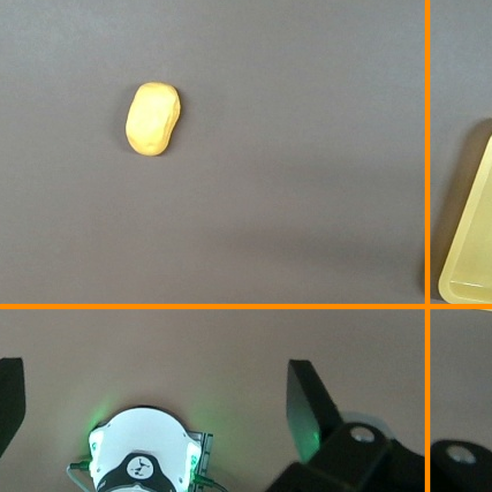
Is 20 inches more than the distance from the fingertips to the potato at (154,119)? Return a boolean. True
